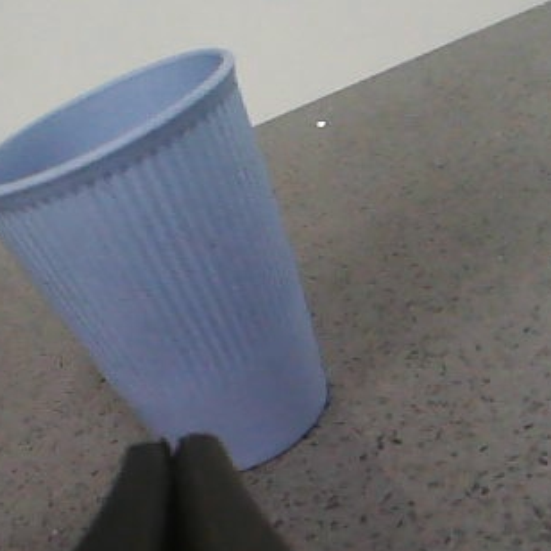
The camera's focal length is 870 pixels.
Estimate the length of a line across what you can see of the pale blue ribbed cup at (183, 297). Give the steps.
Actual size ~ 12.6 cm
Edges: (83, 95), (264, 458)
Apparent size = sqrt((264 - 83)**2 + (458 - 95)**2) = 406 px
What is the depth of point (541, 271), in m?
0.28
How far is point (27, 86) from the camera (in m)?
0.56
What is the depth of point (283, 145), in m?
0.49
